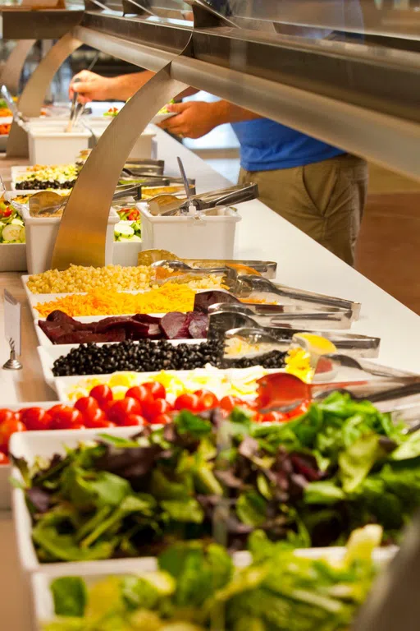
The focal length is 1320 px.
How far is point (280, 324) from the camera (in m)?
1.83
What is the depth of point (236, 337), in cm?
176.0
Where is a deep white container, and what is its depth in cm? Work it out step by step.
Position in the image: (191, 233)
Edges: (141, 230), (234, 236)
Size in the image = √((234 − 141)² + (236 − 230)²) = 93 px
True size ≈ 15.7 cm
Distance = focal length × true size ÷ size in the image = 1320 × 15.7 ÷ 93 = 222.8 cm
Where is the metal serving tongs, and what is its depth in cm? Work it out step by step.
Position in the image: (287, 336)
Edges: (208, 326), (379, 346)
Size in the image = √((379 − 208)² + (346 − 326)²) = 172 px
True size ≈ 23.2 cm
Distance = focal length × true size ÷ size in the image = 1320 × 23.2 ÷ 172 = 178.0 cm
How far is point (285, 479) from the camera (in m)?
1.32
